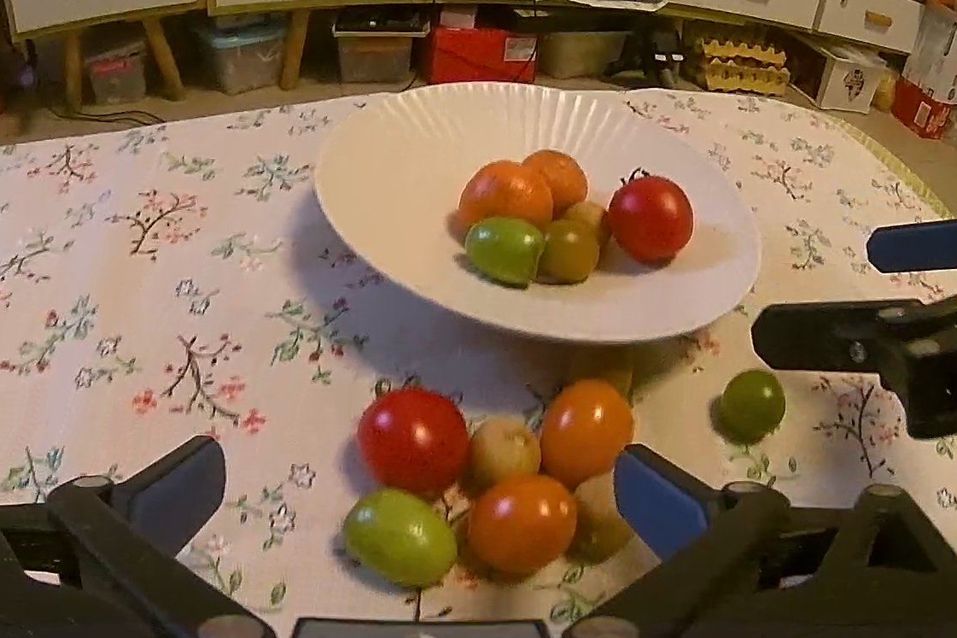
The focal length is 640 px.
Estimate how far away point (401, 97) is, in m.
0.339
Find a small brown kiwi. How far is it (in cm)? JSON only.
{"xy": [505, 453], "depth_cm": 20.1}
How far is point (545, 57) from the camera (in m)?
1.258
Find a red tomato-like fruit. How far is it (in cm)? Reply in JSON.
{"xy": [413, 439], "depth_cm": 19.7}
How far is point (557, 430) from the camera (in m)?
0.208
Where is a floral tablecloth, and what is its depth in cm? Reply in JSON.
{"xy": [55, 272], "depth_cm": 27.8}
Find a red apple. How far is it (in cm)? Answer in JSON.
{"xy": [649, 217], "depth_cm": 26.9}
